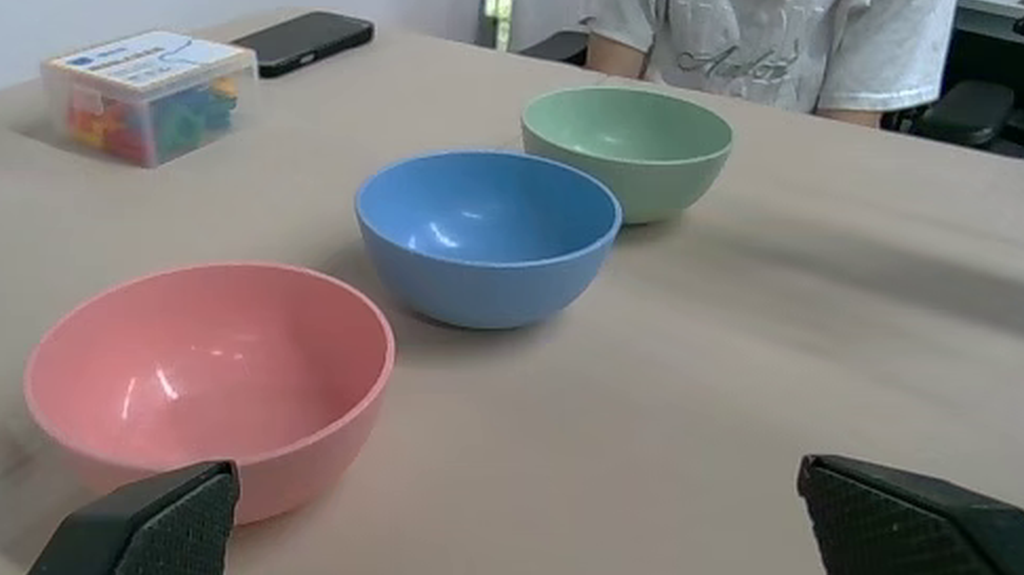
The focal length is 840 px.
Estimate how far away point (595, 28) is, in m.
1.163
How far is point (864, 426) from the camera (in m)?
0.374
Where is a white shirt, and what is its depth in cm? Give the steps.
Location: (782, 1)
Endpoints: (593, 16), (953, 16)
Size in the image = 953 − 593 = 360 px
Actual size ≈ 43.9 cm
Distance from the camera = focal length × actual size / size in the image = 840 × 43.9 / 360 = 102.4 cm
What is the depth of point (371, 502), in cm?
32.4
